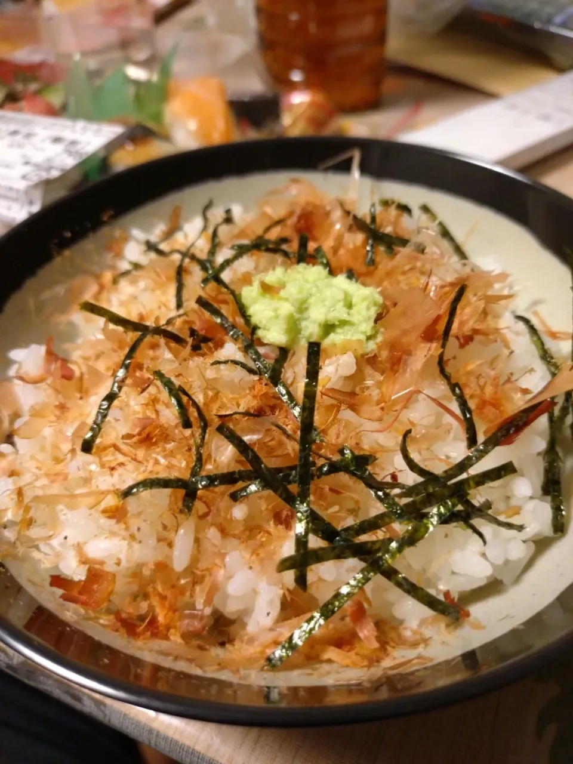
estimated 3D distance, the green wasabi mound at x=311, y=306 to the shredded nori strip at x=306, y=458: 4 cm
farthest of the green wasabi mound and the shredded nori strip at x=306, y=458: the green wasabi mound
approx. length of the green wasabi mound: 3 cm
